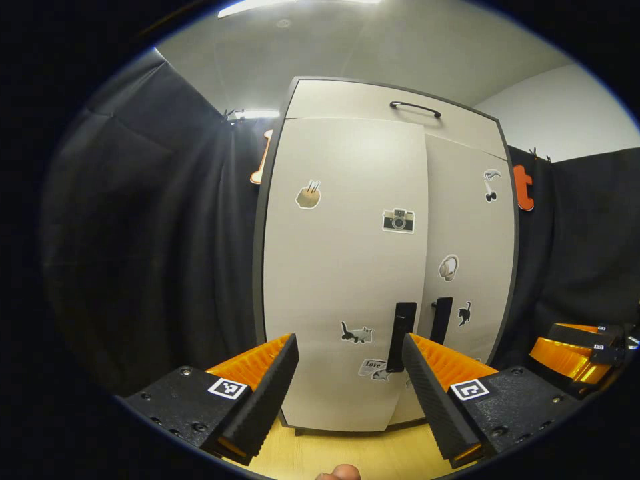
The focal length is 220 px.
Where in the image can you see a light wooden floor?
[339,450]

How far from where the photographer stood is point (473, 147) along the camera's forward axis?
1.075ft

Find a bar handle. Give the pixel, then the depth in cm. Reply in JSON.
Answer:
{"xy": [416, 107], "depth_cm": 31.6}

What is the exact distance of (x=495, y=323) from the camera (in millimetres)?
315

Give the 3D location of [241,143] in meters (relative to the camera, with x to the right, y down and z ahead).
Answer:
(-0.405, -0.529, 0.903)

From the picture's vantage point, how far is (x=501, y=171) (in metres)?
0.318

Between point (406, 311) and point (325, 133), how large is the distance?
34.0 centimetres

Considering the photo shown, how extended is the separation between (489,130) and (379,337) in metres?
0.572

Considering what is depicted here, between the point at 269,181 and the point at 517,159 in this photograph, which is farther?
the point at 517,159

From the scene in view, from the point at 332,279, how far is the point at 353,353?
0.457 feet

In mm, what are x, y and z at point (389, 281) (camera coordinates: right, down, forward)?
(97, 66, 284)

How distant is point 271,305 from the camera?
30.6 centimetres

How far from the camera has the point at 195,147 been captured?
646 millimetres

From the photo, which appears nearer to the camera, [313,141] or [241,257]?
[313,141]

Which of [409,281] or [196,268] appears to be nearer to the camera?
[409,281]

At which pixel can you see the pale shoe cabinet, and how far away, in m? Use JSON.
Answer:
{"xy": [386, 100], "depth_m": 0.334}

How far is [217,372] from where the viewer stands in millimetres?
80

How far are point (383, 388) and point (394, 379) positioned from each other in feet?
0.104

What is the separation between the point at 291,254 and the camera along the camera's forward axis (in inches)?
12.02

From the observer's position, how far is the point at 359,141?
304mm
